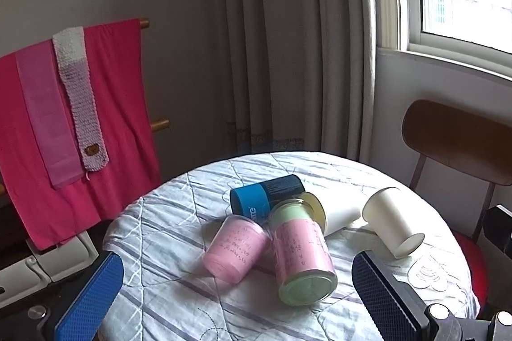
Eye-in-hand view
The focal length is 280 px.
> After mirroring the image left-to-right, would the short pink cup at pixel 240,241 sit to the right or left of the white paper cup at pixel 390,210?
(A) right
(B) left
(A)
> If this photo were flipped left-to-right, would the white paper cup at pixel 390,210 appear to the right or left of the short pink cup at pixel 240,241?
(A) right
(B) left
(B)
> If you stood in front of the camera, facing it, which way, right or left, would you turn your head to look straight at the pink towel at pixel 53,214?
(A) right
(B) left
(A)
